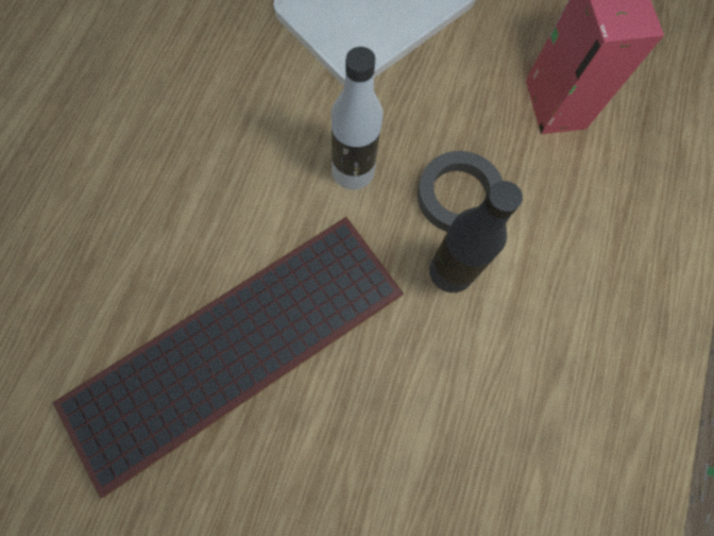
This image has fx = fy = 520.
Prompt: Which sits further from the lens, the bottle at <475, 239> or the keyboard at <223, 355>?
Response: the keyboard

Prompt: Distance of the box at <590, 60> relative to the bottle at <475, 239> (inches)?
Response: approximately 10.7 inches

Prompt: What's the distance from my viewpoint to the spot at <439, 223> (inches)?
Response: approximately 27.7 inches

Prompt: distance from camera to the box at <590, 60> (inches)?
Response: approximately 24.3 inches

